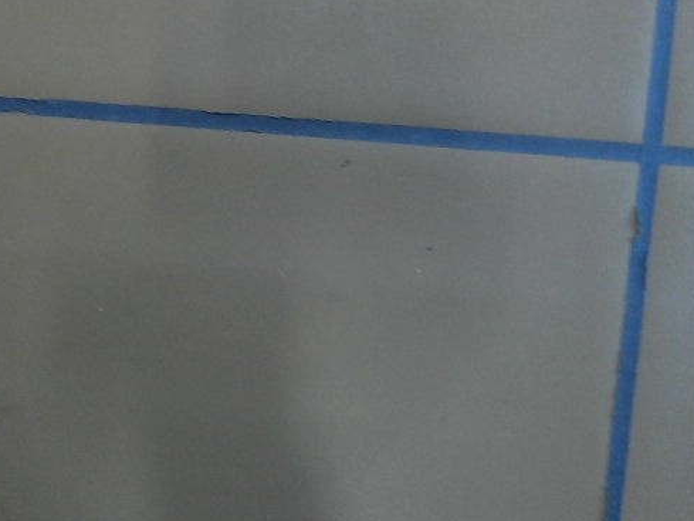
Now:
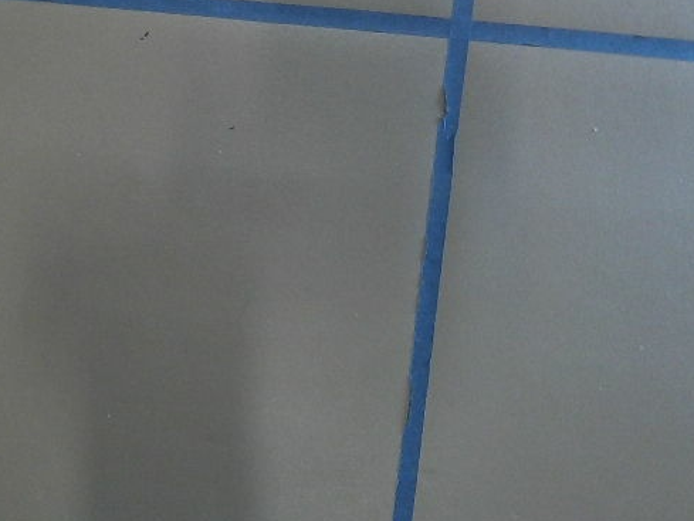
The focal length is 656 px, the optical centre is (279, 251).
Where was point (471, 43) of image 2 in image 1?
[662, 167]
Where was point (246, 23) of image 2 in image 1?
[443, 150]
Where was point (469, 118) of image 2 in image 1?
[660, 237]
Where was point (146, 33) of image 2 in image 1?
[347, 160]
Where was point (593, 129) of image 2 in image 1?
out of view
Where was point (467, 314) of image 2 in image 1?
[661, 424]
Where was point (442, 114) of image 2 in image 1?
[634, 233]
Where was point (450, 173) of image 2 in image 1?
[643, 290]
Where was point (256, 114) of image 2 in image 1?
[453, 235]
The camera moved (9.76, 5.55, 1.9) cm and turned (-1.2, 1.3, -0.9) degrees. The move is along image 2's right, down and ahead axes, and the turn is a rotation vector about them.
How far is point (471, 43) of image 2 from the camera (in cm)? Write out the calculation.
Same point in image 1: (662, 167)
Lens distortion: small
With the camera's turn undone = (662, 167) rotated by (1.2, -1.3, 0.9) degrees = (645, 160)
Disparity in x = 645 - 471 = 174 px
Pixels from centre = 645 - 279 = 366 px
Depth = (focal length * move right - pixels from centre * move ahead) / disparity = (656 * 9.76 - 366 * 1.9) / 174 = (6402.56 - 695.4) / 174 = 5707.16 / 174 = 32.8 cm
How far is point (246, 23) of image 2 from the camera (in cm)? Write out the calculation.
Same point in image 1: (443, 150)
Lens distortion: small
With the camera's turn undone = (443, 150) rotated by (1.2, -1.3, 0.9) degrees = (429, 139)
Disparity in x = 429 - 246 = 183 px
Pixels from centre = 429 - 279 = 150 px
Depth = (focal length * move right - pixels from centre * move ahead) / disparity = (656 * 9.76 - 150 * 1.9) / 183 = (6402.56 - 285) / 183 = 6117.56 / 183 = 33.4 cm
